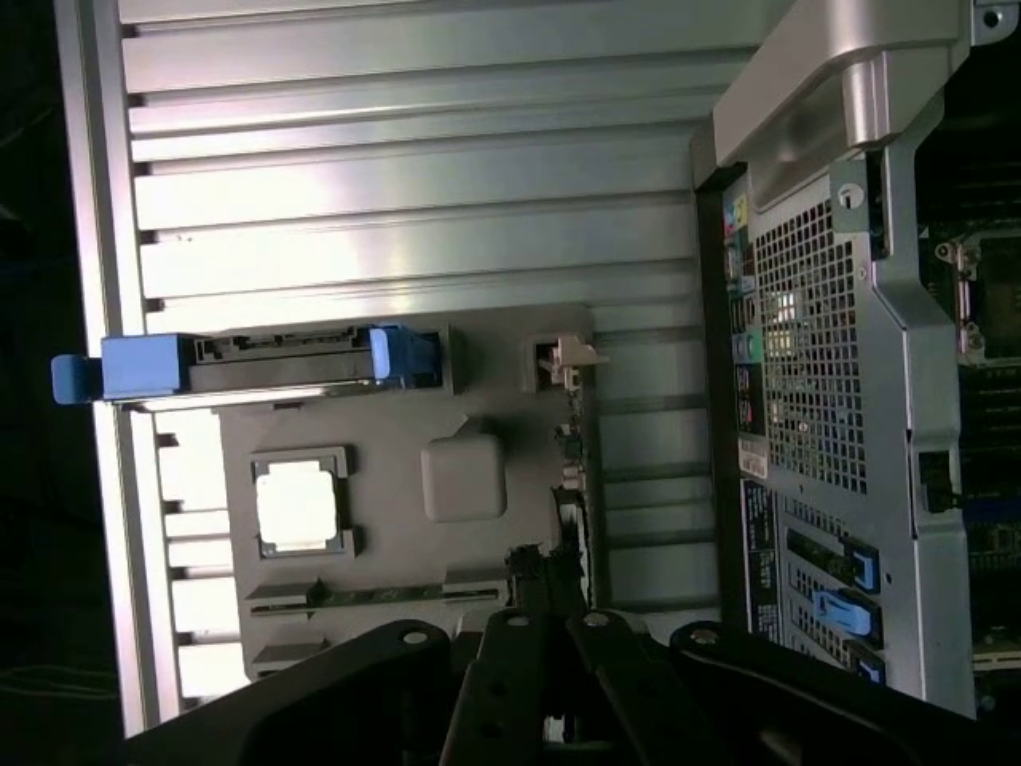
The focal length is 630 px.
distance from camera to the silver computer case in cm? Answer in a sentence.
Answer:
I'd say 23.5 cm.
